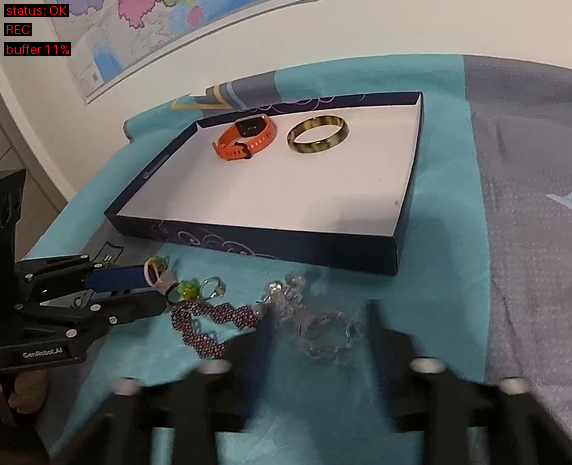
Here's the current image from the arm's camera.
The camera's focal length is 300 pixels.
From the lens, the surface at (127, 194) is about 30.4 cm away.
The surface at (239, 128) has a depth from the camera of 33.5 cm.
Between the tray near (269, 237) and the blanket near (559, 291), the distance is 16.9 cm.
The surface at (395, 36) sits 28.3 cm from the camera.
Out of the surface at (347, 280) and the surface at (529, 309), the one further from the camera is the surface at (347, 280).
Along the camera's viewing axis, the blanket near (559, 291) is 10.3 cm out.
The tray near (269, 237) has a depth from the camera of 17.3 cm.
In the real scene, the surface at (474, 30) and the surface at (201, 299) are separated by 38.5 cm, point to point.
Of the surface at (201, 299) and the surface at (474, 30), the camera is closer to the surface at (201, 299).
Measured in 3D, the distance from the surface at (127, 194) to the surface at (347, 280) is 26.9 cm.
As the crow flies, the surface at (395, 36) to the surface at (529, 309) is 32.8 cm.
